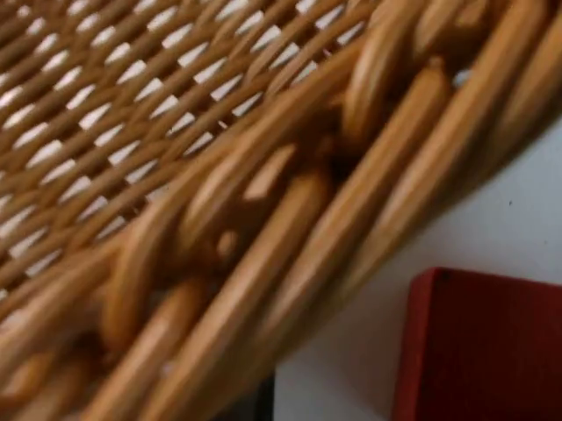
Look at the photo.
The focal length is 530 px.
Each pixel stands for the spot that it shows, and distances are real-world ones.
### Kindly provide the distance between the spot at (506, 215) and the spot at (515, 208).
0.4 cm

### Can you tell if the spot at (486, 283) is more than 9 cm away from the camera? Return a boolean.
true

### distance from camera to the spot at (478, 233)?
19.7 cm

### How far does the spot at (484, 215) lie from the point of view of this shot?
19.8 cm

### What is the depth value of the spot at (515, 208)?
19.8 cm

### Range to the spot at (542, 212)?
19.7 cm

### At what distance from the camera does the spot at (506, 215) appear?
19.8 cm

